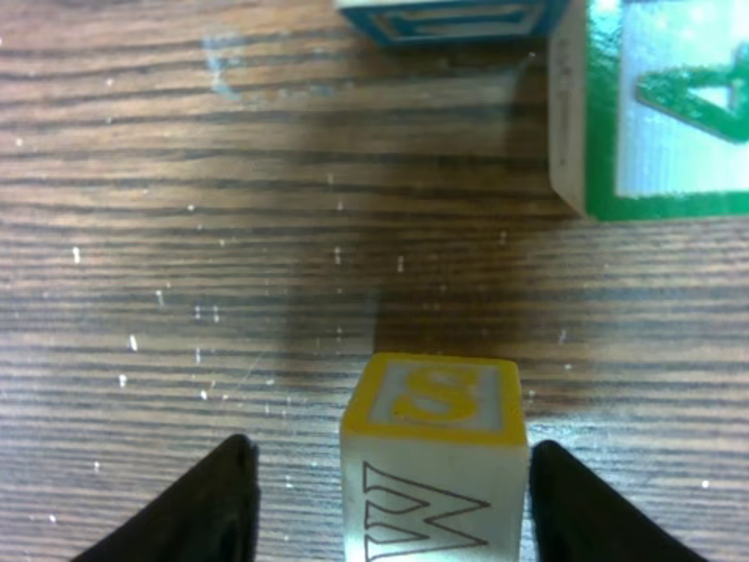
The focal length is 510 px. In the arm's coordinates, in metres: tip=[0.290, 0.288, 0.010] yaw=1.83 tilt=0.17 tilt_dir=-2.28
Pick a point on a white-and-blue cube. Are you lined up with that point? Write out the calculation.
White-and-blue cube: pixel (401, 22)
Spot straight below the gripper: (404, 465)
Gap right in the picture: about 0.000 m
Gap up in the picture: about 0.074 m
Picture right, in the arm's axes = (cos(yaw), sin(yaw)) = (cos(1.83), sin(1.83)) = (-0.256, 0.967)
Picture up, in the arm's axes = (-sin(yaw), cos(yaw)) = (-0.967, -0.256)
Move = gap right * picture right + gap up * picture up = 0.000 * (-0.256, 0.967) + 0.074 * (-0.967, -0.256) = (-0.072, -0.019) m
New position = tip + move = (0.290, 0.288) + (-0.072, -0.019) = (0.218, 0.269) m
Distance to move = sqrt((-0.072)^2 + (-0.019)^2) = 0.074 m
Lined up (within 0.02 m)? 0.074 >= 0.02, so no
